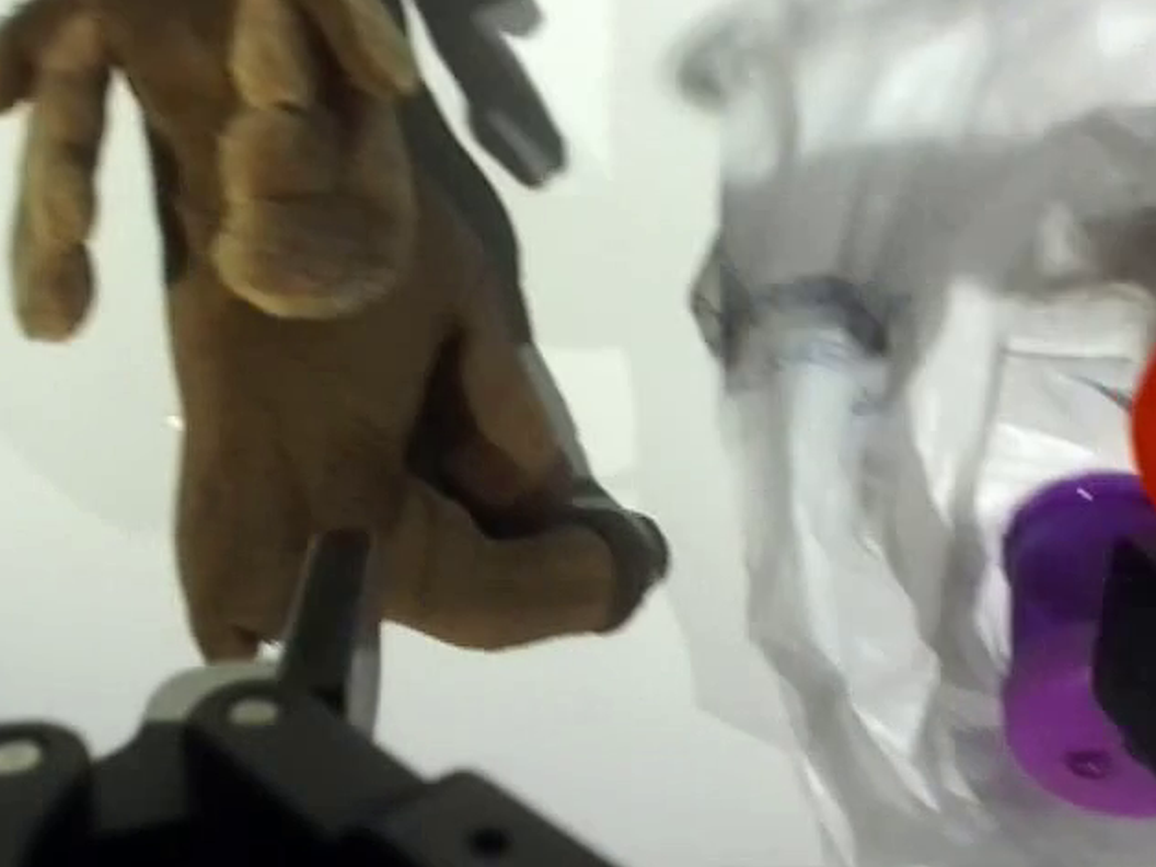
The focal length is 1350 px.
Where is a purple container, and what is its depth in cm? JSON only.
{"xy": [1085, 512], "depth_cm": 28.8}
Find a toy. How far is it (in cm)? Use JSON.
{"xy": [348, 370], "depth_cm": 26.9}
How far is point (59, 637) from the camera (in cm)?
46.2
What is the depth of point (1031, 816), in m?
0.279
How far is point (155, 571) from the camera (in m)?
0.424
